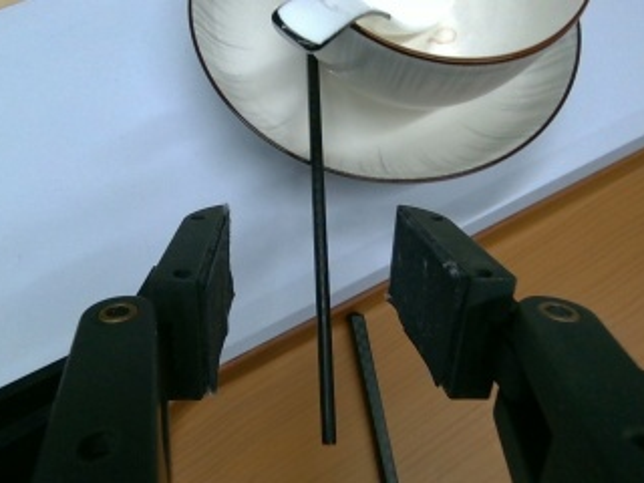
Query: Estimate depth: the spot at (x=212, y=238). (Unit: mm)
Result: 91 millimeters
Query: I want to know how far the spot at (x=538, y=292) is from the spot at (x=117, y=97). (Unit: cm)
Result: 21.5 centimeters
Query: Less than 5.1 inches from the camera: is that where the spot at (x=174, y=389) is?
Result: yes
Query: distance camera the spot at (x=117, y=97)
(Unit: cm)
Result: 20.5 centimeters
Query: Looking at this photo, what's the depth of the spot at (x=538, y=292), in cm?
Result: 19.9 centimeters
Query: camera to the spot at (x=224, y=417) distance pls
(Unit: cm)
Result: 17.1 centimeters
